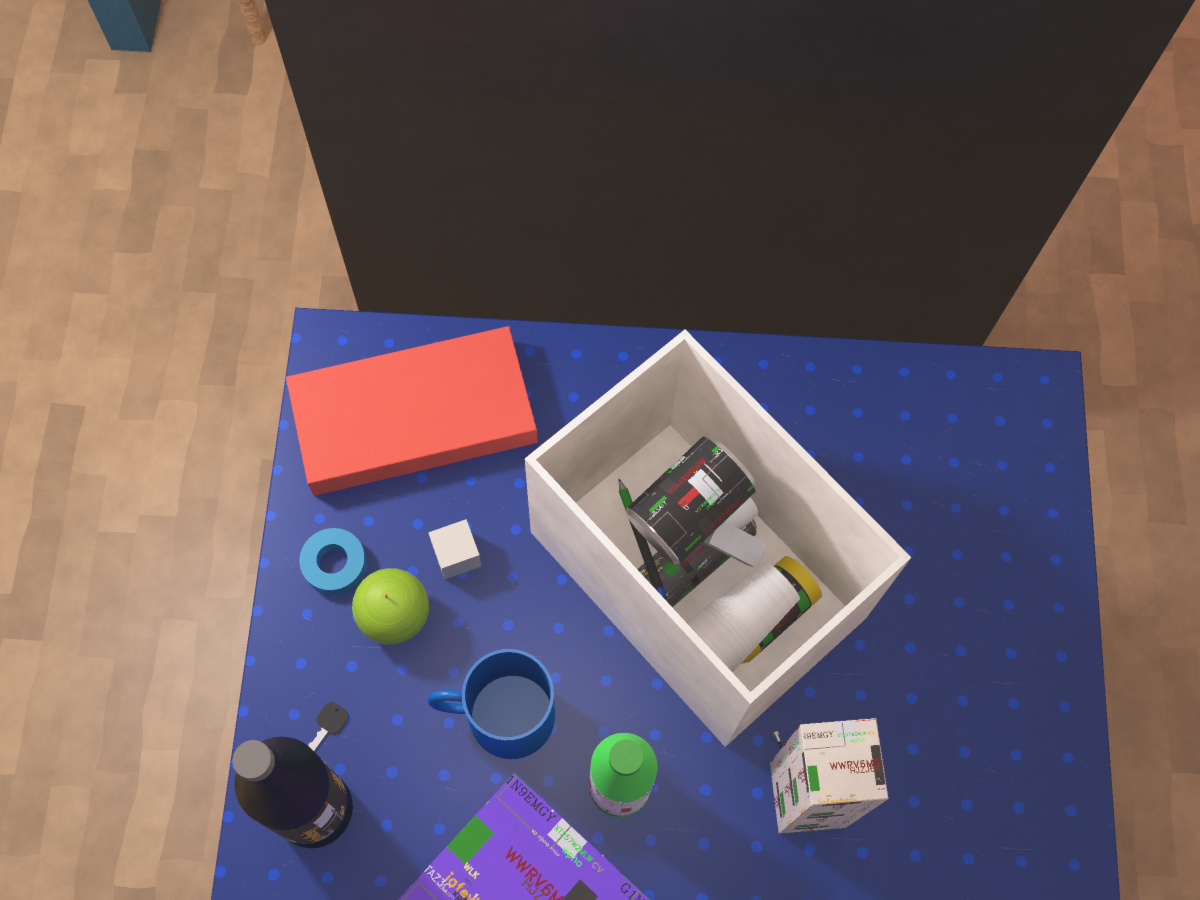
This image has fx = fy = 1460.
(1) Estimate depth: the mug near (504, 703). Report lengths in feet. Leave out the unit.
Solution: 4.8
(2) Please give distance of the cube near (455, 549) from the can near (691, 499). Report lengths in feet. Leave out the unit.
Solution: 0.9
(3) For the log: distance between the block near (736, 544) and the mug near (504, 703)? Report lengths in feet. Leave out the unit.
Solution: 0.9
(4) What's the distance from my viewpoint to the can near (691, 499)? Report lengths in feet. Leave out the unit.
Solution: 4.5
